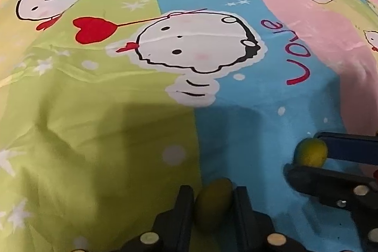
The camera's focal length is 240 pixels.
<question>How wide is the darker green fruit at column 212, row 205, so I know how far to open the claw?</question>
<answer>Approx. 17 millimetres.</answer>
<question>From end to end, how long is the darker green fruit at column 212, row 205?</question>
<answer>Approx. 30 millimetres.</answer>
